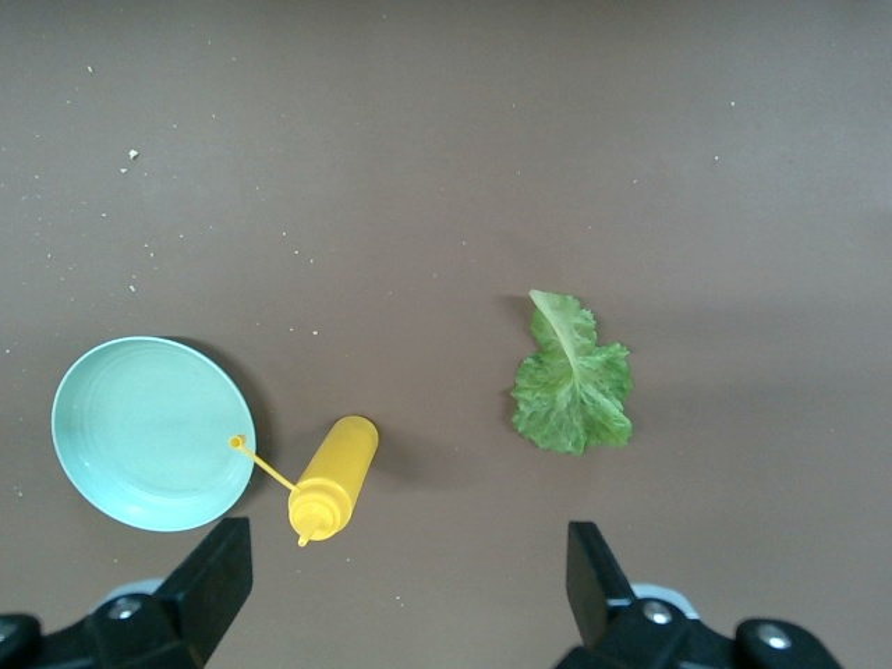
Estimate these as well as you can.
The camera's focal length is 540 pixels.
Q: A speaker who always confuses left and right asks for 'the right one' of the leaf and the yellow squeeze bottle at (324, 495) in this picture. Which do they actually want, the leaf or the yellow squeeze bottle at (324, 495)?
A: The yellow squeeze bottle.
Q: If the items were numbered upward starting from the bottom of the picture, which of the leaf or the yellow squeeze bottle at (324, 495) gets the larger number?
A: The leaf.
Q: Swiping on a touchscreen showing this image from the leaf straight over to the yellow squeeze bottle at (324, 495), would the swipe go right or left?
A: Left.
